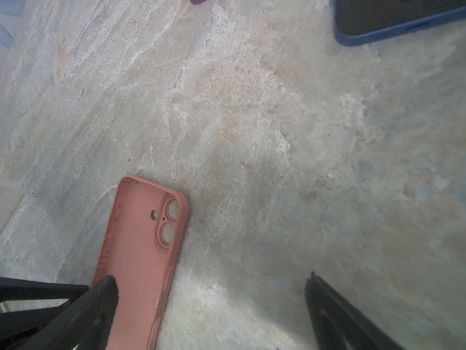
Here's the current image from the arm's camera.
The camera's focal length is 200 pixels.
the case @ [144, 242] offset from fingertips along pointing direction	0.062 m
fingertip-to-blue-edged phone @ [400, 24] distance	0.156 m
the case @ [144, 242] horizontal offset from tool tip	0.055 m to the left
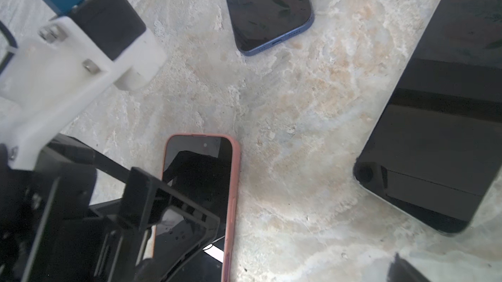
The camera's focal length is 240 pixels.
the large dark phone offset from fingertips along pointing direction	0.075 m
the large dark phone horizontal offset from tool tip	0.120 m to the right
